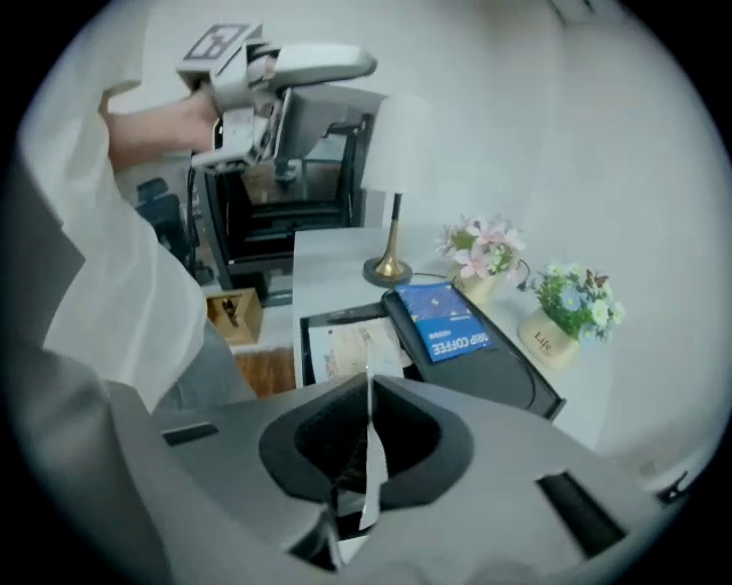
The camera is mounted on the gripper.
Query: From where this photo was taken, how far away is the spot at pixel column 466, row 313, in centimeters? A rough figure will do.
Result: 22
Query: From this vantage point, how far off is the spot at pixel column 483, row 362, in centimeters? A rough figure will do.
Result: 16
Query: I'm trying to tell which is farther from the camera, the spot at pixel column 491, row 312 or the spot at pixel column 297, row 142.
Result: spot at pixel column 491, row 312
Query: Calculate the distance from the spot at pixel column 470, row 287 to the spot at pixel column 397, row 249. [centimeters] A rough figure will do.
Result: 31
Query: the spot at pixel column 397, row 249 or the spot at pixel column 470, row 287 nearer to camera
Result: spot at pixel column 470, row 287
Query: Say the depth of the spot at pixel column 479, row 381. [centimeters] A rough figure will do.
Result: 15
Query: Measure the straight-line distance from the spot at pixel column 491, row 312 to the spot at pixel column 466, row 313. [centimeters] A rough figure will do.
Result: 20
